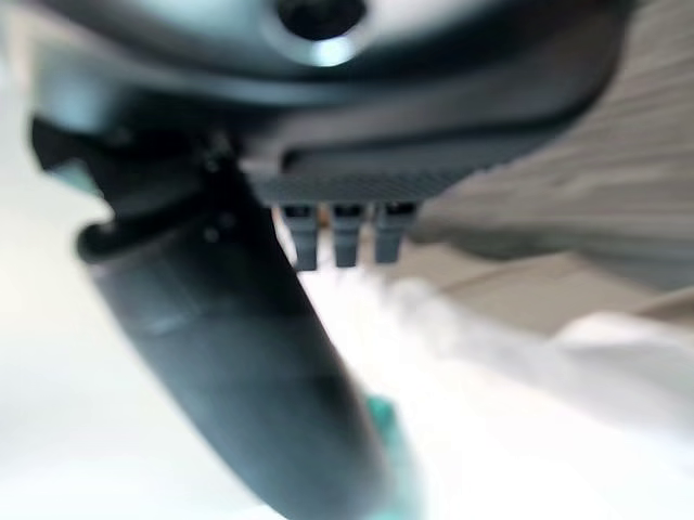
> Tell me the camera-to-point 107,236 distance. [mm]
64
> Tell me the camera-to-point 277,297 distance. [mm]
74
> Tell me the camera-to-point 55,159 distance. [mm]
57
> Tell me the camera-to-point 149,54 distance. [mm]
45
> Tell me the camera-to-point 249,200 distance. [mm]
70
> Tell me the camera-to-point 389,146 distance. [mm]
59
